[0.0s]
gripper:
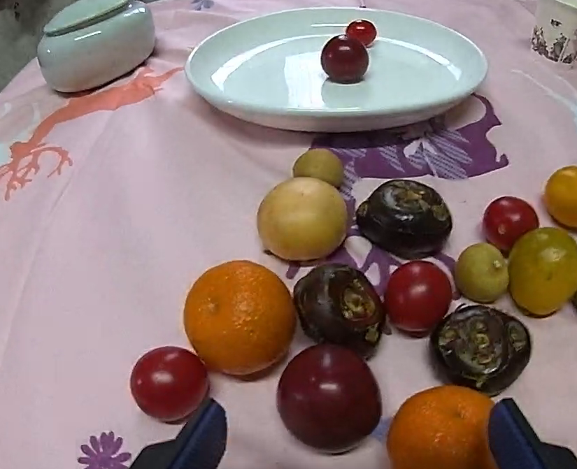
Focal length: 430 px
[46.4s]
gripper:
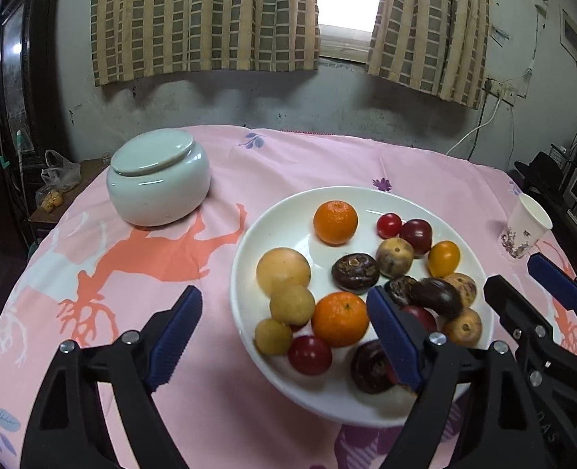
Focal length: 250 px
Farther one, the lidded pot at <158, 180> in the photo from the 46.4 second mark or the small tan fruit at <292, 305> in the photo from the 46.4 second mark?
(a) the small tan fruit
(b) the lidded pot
(b)
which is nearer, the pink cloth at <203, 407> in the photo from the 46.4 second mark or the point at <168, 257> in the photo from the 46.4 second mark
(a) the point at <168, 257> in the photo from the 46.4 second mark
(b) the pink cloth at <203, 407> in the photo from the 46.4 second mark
(b)
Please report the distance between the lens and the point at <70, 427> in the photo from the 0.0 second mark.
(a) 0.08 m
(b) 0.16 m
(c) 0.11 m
(b)
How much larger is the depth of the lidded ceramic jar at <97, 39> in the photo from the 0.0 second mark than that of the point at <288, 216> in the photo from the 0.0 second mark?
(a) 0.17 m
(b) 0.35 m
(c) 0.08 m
(a)
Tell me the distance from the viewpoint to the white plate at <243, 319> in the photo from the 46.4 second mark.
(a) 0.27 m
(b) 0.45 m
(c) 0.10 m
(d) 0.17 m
(d)
